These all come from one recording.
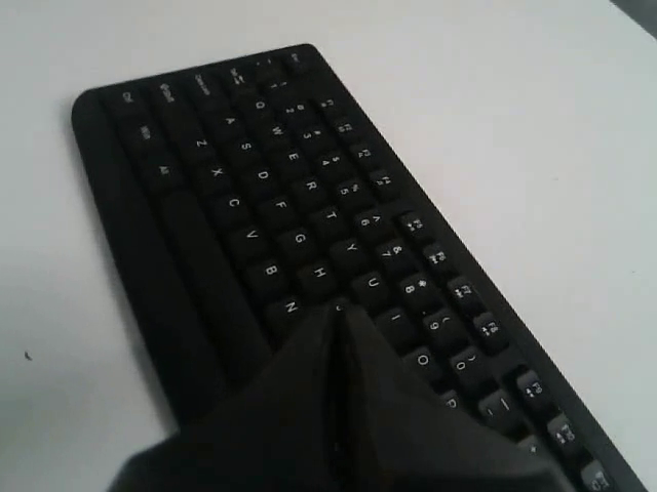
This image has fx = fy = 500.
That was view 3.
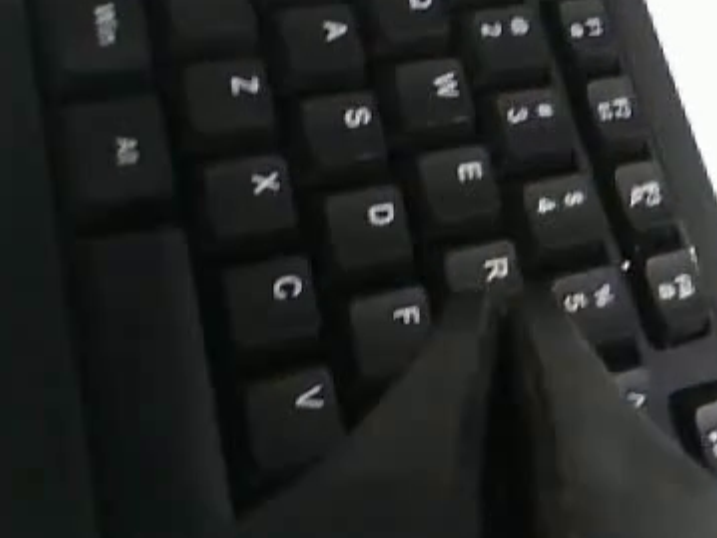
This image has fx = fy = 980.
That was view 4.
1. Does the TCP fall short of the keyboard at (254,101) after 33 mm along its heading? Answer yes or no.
yes
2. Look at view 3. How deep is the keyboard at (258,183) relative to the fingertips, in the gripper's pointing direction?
131 mm
